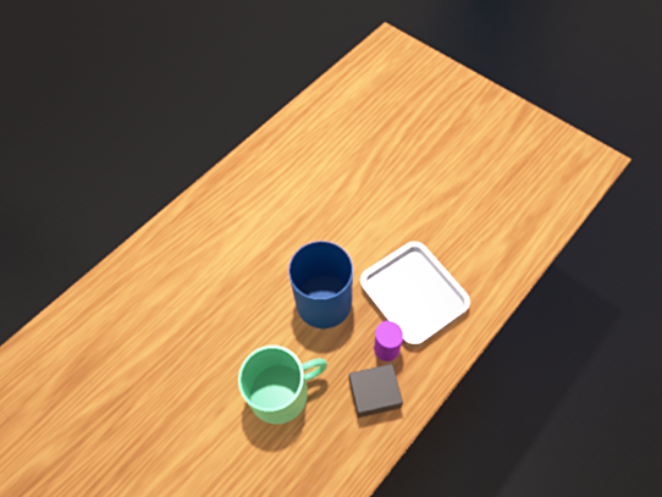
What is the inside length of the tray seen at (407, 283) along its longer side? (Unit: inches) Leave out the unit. 5.0
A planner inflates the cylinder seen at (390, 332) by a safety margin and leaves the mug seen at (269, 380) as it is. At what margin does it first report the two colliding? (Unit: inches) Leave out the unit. 3.0
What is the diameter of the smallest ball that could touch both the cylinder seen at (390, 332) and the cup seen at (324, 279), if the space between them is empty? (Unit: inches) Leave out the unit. 2.3
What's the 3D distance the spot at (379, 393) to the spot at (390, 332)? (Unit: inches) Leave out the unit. 3.4
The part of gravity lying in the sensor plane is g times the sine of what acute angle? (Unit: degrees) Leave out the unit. 27
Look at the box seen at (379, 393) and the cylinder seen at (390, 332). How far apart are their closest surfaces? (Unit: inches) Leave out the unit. 0.5
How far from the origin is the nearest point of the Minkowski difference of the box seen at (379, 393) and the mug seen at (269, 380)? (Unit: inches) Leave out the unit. 1.3
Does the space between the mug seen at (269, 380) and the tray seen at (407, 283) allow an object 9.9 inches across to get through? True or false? false
